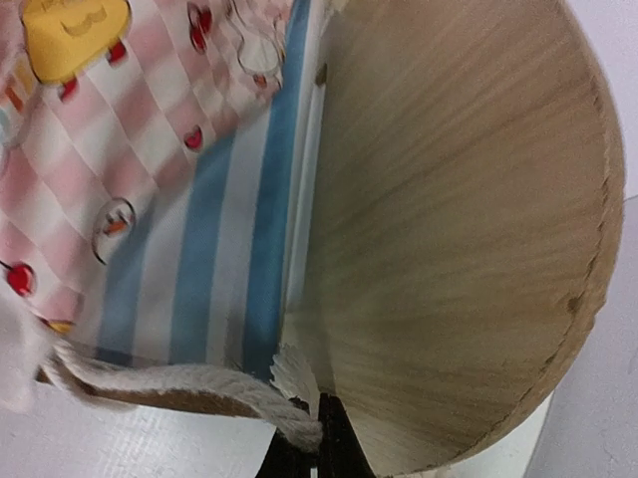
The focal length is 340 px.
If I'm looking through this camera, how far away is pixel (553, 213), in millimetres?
Approx. 67 mm

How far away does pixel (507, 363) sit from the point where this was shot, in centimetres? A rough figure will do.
Approx. 7 cm

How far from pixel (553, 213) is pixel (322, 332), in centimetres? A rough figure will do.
Approx. 14 cm

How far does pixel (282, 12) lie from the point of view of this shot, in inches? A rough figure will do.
Approx. 9 in

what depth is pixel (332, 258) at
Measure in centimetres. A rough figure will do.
Approx. 19 cm

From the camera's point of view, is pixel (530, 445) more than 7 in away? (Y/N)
Y

